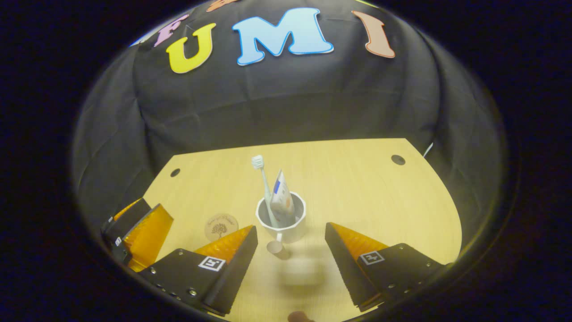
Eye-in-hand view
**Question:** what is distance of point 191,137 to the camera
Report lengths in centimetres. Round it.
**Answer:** 62 centimetres

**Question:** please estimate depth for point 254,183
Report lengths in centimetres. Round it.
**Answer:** 39 centimetres

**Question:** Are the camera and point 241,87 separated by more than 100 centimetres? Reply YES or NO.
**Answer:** NO

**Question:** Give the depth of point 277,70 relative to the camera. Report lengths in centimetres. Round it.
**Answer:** 39 centimetres

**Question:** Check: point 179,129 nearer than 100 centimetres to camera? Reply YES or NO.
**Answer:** YES

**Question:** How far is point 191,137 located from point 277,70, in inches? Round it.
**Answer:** 22 inches

